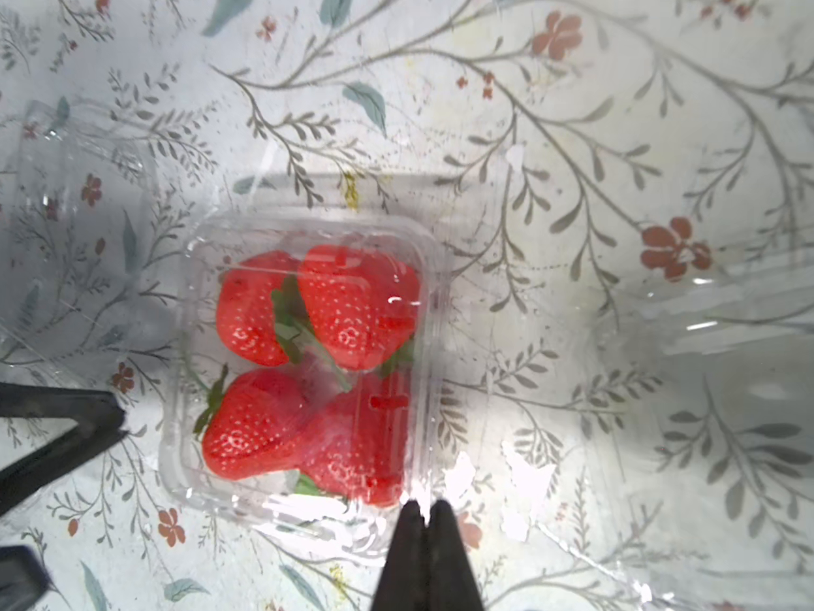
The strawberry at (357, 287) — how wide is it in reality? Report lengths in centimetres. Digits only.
3.7
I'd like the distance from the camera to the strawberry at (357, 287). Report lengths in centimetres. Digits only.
13.8
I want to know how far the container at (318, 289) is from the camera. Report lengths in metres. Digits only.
0.142
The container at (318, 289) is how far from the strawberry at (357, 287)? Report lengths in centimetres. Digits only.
1.4
